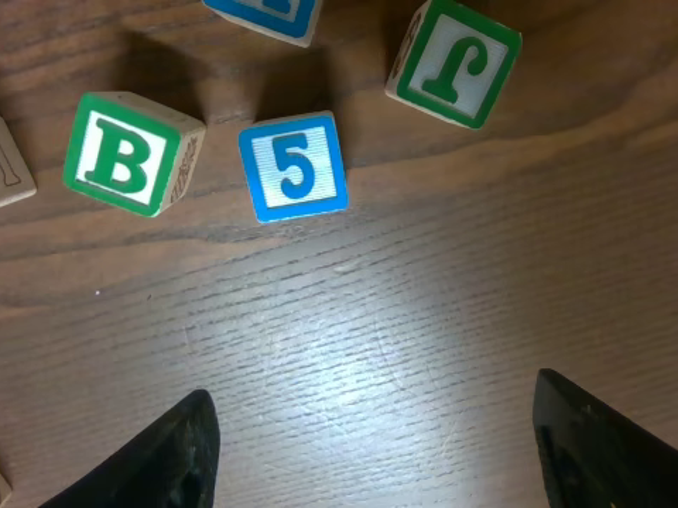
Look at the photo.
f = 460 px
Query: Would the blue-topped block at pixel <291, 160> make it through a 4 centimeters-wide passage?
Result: Yes
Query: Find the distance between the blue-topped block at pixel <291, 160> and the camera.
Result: 0.141 meters
